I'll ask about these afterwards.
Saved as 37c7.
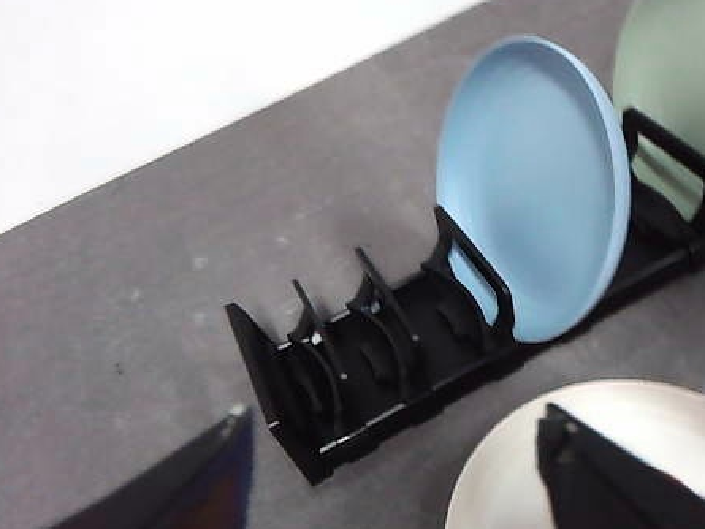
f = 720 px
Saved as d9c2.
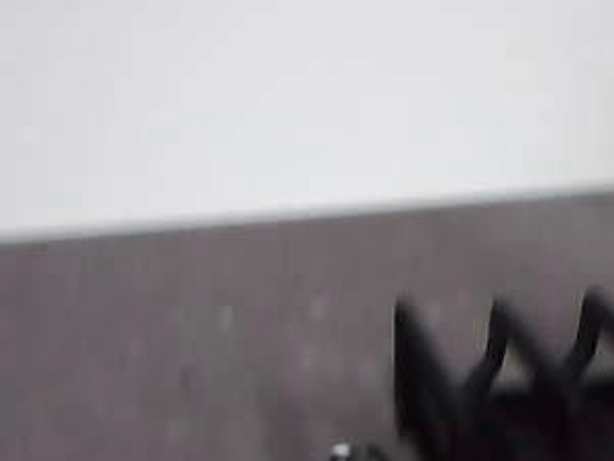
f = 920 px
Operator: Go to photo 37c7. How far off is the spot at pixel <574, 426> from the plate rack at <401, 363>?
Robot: roughly 39.2cm
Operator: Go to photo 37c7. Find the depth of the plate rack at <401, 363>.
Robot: About 50.6cm.
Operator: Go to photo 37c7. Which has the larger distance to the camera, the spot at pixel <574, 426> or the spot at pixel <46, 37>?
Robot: My answer is the spot at pixel <46, 37>.
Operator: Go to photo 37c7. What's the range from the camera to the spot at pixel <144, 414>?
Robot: I'd estimate 57.9cm.
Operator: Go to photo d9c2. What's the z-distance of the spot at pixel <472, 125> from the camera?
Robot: Maybe 83.0cm.
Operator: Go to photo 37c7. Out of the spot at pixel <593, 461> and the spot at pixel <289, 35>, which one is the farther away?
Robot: The spot at pixel <289, 35> lies farther out.
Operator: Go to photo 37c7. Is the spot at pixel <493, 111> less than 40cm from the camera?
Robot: no
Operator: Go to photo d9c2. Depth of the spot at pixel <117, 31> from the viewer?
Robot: That's 75.8cm.
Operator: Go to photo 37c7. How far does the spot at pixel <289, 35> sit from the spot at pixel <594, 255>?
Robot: Looks like 49.4cm.
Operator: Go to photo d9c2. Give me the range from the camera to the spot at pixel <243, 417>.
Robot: About 52.0cm.
